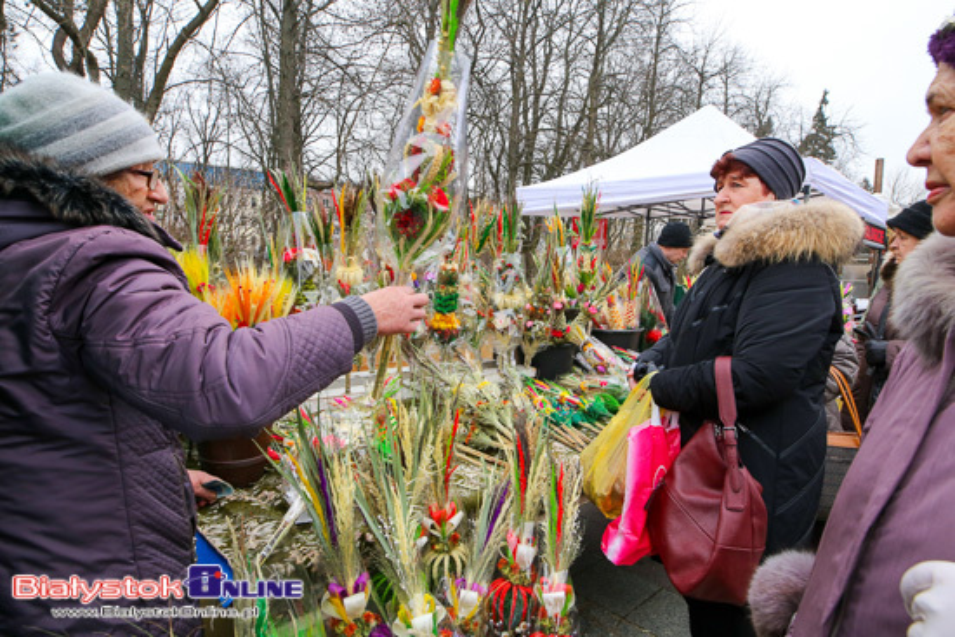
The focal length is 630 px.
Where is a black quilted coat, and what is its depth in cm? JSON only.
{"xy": [764, 348], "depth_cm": 142.6}
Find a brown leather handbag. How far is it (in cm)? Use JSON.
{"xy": [711, 511], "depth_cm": 146.8}
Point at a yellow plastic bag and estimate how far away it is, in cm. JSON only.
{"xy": [613, 452], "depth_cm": 169.9}
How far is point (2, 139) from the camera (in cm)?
100.6
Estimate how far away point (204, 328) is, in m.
0.94
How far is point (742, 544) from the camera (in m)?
1.42
